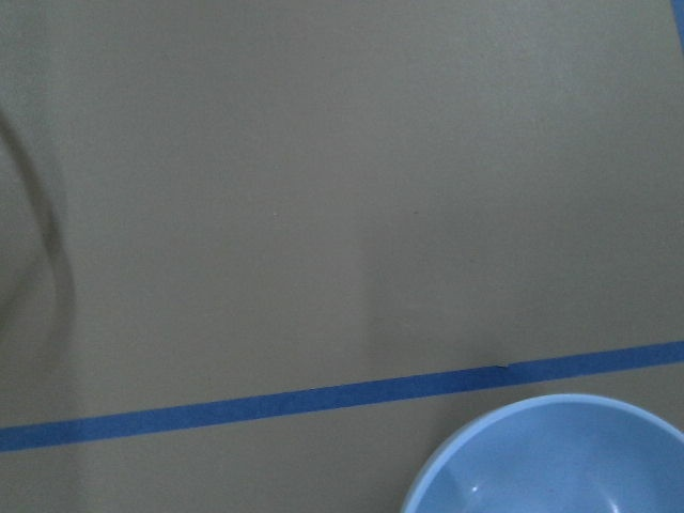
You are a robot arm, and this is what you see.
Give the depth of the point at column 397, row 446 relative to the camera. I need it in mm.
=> 227
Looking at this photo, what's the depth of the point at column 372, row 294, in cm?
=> 23.6
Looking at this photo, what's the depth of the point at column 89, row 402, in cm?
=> 22.0
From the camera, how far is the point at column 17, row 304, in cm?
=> 22.4
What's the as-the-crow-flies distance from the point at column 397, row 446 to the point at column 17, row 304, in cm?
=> 18.4
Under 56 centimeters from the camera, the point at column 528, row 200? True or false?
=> true
